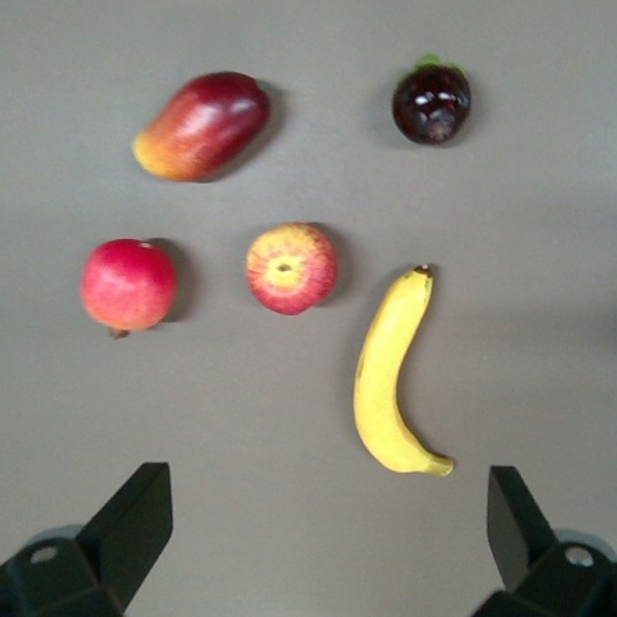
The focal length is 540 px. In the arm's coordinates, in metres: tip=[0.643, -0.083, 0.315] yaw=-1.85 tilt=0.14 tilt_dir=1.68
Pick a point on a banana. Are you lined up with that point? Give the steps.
Banana: pixel (384, 432)
Spot straight below the gripper: (394, 316)
Gap right in the image ≈ -0.010 m
Gap up in the image ≈ -0.103 m
Image right, in the arm's axes = (cos(yaw), sin(yaw)) = (cos(-1.85), sin(-1.85)) = (-0.276, -0.961)
Image up, in the arm's axes = (-sin(yaw), cos(yaw)) = (0.961, -0.276)
Move = gap right * image right + gap up * image up = -0.010 * (-0.276, -0.961) + (-0.103) * (0.961, -0.276) = (-0.096, 0.038) m
Goal = tip + move = (0.643, -0.083) + (-0.096, 0.038) = (0.547, -0.045) m
Length of the move = sqrt((-0.096)^2 + 0.038^2) = 0.103 m
Lined up (within 0.02 m)? 0.103 >= 0.02, so no
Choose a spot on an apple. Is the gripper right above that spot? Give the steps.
Apple: pixel (292, 259)
Spot straight below the gripper: (394, 316)
Gap right in the image ≈ -0.077 m
Gap up in the image ≈ 0.051 m
Image right, in the arm's axes = (cos(yaw), sin(yaw)) = (cos(-1.85), sin(-1.85)) = (-0.276, -0.961)
Image up, in the arm's axes = (-sin(yaw), cos(yaw)) = (0.961, -0.276)
Move = gap right * image right + gap up * image up = -0.077 * (-0.276, -0.961) + 0.051 * (0.961, -0.276) = (0.070, 0.060) m
Goal = tip + move = (0.643, -0.083) + (0.070, 0.060) = (0.713, -0.023) m
Length of the move = sqrt(0.070^2 + 0.060^2) = 0.092 m
Lined up (within 0.02 m)? 0.092 >= 0.02, so no
